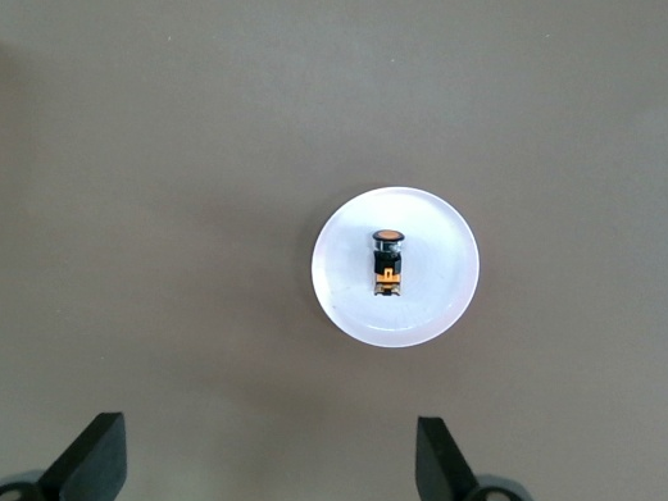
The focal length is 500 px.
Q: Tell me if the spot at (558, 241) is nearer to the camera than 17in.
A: no
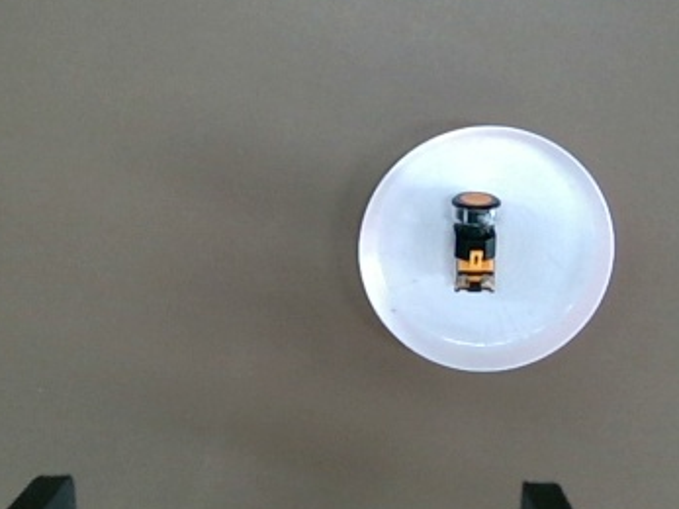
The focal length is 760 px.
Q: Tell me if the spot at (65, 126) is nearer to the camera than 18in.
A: no
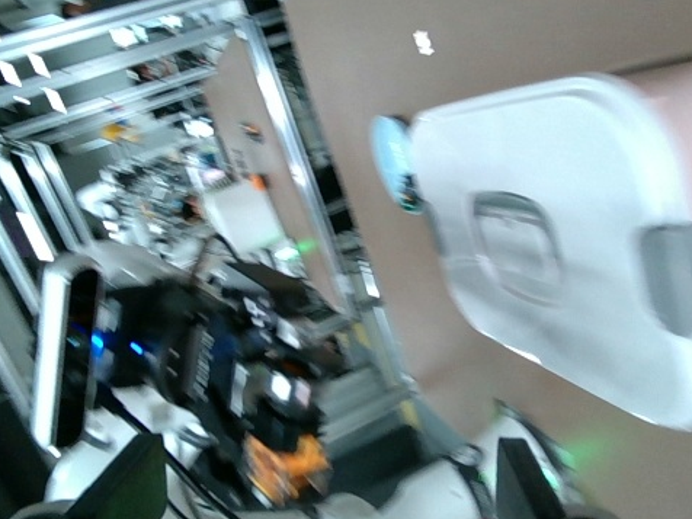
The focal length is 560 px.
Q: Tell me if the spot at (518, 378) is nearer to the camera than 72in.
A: yes
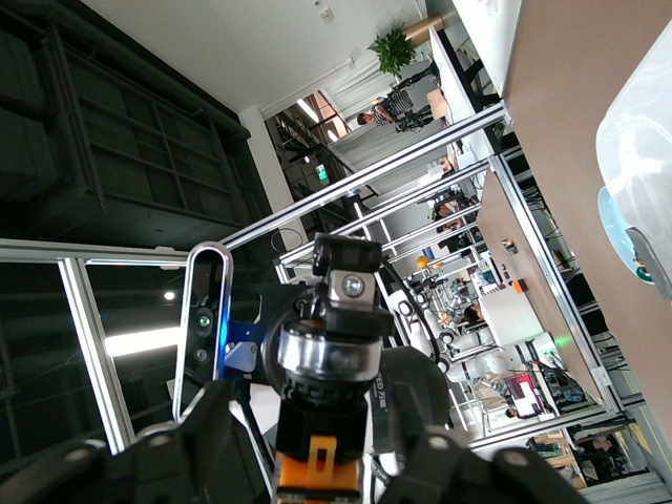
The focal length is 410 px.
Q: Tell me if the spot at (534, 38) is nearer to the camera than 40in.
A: yes
